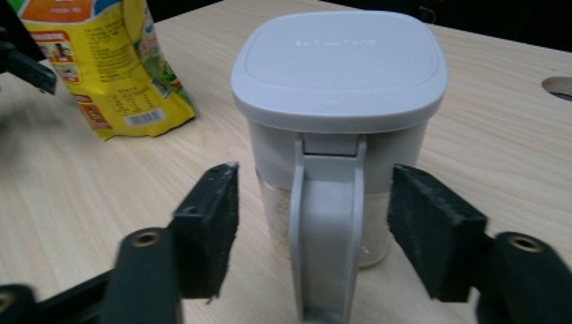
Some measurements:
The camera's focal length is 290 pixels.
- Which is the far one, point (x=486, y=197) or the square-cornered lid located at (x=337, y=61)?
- point (x=486, y=197)
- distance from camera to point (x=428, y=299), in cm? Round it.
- 15 cm
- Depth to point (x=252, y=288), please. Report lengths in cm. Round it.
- 16 cm
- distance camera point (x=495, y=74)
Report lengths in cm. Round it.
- 30 cm
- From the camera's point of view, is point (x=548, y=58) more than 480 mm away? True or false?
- false
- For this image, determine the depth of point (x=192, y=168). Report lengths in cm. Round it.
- 24 cm
